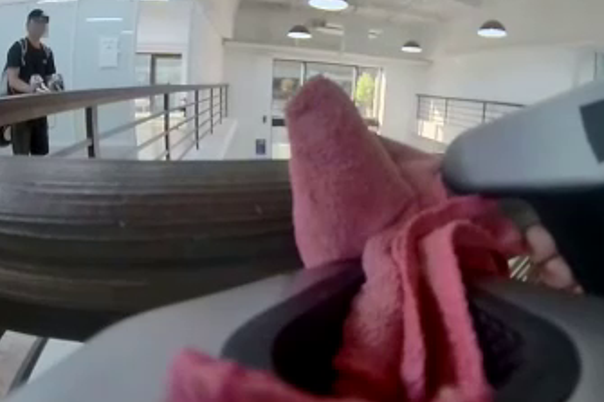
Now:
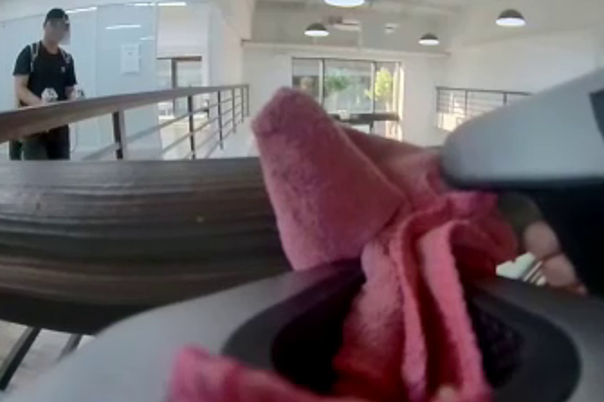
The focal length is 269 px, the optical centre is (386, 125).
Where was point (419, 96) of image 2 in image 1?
[399, 103]
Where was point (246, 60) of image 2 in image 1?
[226, 59]
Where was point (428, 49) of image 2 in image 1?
[410, 56]
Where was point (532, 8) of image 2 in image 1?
[515, 20]
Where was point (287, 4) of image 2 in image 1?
[271, 5]
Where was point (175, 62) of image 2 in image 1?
[154, 58]
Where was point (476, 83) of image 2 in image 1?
[457, 92]
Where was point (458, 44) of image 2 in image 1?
[440, 52]
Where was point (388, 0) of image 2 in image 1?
[372, 6]
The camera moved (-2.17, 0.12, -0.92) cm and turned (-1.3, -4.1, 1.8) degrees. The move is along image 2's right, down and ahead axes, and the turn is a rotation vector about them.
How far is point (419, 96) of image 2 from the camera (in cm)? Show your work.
In image 1: (399, 103)
Lens distortion: small
Without the rotation = (399, 103) rotated by (1.3, 4.1, -1.8) degrees = (418, 96)
Shift in x = 418 − 419 = -1 px, too small to triangulate
Depth by eye ≈ 798.6 cm
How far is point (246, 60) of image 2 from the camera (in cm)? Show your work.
In image 1: (226, 59)
Lens distortion: too large to triangulate
Depth by eye ≈ 631.9 cm
